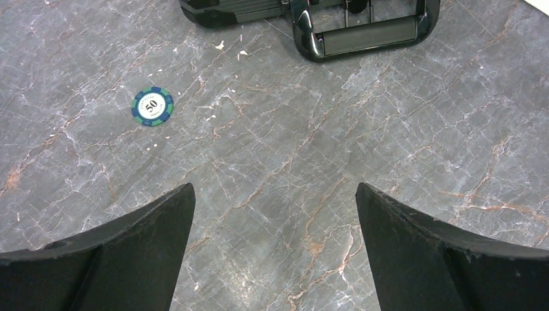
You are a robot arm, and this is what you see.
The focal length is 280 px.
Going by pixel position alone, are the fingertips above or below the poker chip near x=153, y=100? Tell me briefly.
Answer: In the image, the fingertips are below the poker chip near x=153, y=100.
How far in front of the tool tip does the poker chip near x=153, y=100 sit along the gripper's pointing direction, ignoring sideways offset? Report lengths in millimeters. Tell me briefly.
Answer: 132 millimetres more.
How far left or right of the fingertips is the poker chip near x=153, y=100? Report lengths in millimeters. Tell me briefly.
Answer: Approximately 118 millimetres to the left.
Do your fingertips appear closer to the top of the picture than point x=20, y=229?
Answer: Yes.
